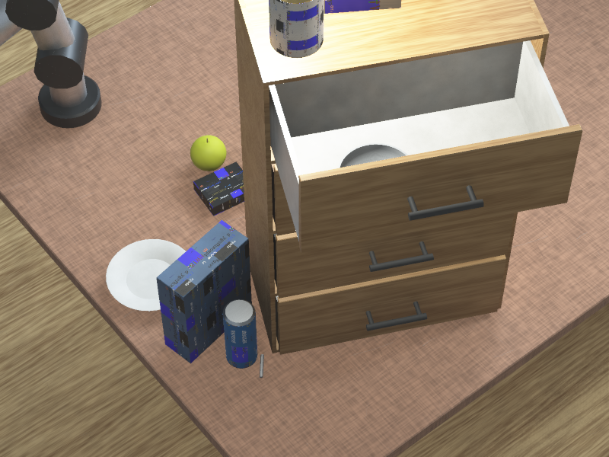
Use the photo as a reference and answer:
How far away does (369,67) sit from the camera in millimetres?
2063

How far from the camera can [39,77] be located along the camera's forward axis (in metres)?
2.774

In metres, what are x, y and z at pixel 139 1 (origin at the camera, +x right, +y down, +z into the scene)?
(-0.444, -0.612, 4.079)

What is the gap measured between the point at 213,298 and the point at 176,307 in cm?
7.4

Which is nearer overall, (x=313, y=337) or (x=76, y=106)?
(x=313, y=337)

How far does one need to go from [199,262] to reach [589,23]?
3.496 ft

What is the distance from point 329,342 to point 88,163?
0.604m

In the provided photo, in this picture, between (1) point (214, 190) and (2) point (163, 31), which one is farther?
(2) point (163, 31)

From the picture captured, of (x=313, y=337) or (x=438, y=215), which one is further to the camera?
(x=313, y=337)

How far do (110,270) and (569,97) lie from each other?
94.9 cm

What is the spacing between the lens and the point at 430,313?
8.391ft

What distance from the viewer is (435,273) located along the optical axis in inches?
97.19

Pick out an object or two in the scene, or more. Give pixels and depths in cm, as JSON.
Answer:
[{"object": "box", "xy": [203, 289], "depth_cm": 243.9}, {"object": "plate", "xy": [140, 272], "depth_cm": 266.1}]

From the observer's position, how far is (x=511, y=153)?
200.1 centimetres

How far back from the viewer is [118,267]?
2.657 metres

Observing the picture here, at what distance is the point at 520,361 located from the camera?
8.401 feet

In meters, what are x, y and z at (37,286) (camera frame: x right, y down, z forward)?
(-0.616, 0.133, 3.501)

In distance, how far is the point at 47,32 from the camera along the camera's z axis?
2704 mm
